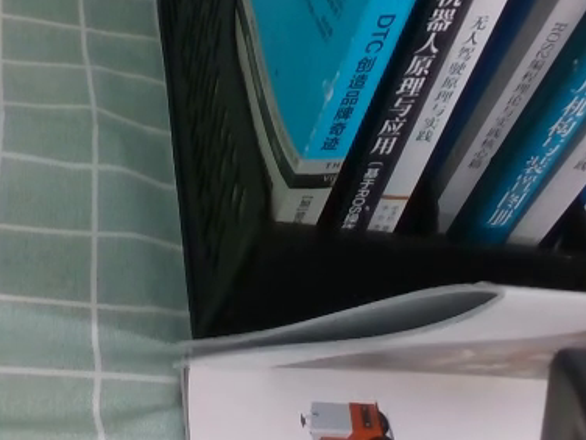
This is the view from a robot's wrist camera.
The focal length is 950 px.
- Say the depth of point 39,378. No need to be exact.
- Maybe 416 mm.
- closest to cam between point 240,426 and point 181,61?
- It's point 240,426.
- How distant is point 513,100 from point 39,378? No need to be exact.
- 234 mm or so.
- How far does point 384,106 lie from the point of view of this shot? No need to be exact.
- 349 mm or so.
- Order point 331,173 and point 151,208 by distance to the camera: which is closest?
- Looks like point 331,173.
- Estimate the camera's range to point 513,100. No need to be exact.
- The depth is 388 mm.
